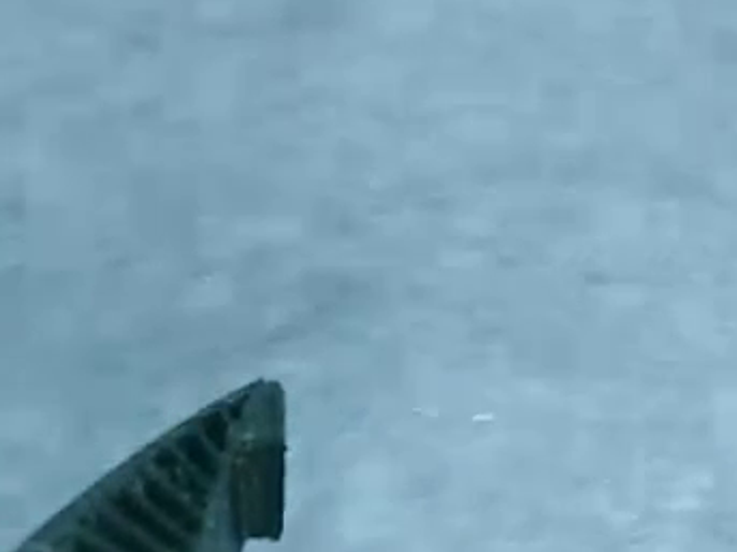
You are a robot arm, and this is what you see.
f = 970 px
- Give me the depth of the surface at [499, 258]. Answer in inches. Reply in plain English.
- The image puts the surface at [499, 258] at a depth of 6.7 in.
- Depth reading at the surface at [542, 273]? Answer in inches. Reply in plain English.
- The camera depth at the surface at [542, 273] is 6.8 in.
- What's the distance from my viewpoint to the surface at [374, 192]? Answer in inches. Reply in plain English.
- Relative to the camera, the surface at [374, 192] sits at a depth of 6.6 in.
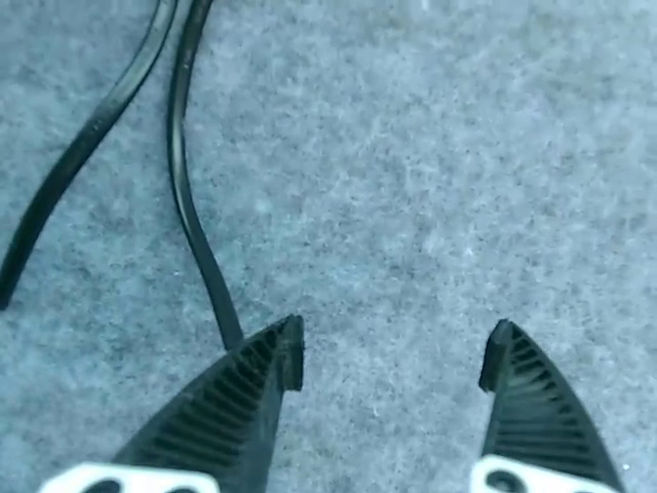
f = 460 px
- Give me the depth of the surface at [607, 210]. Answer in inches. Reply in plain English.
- The image puts the surface at [607, 210] at a depth of 5.8 in.
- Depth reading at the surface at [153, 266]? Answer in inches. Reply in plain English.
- The camera depth at the surface at [153, 266] is 5.4 in.
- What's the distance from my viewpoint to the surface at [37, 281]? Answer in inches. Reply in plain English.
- Relative to the camera, the surface at [37, 281] sits at a depth of 5.3 in.
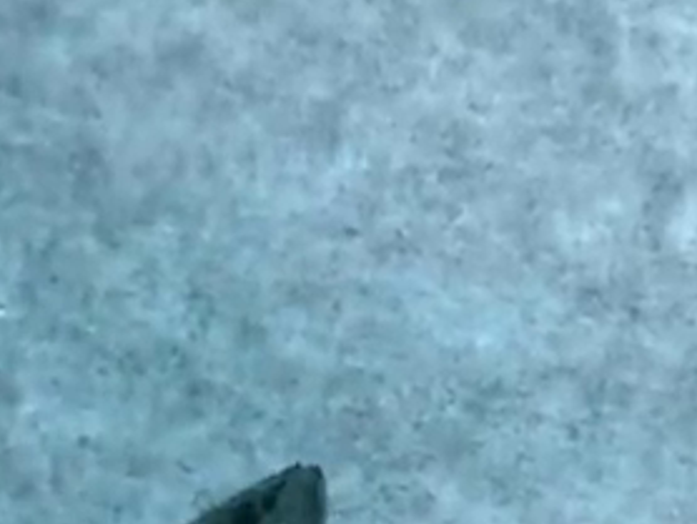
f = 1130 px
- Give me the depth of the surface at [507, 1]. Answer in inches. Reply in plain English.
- The image puts the surface at [507, 1] at a depth of 5.1 in.
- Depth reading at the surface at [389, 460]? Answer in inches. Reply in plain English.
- The camera depth at the surface at [389, 460] is 4.9 in.
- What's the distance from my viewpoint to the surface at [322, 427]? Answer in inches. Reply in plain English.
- Relative to the camera, the surface at [322, 427] sits at a depth of 4.9 in.
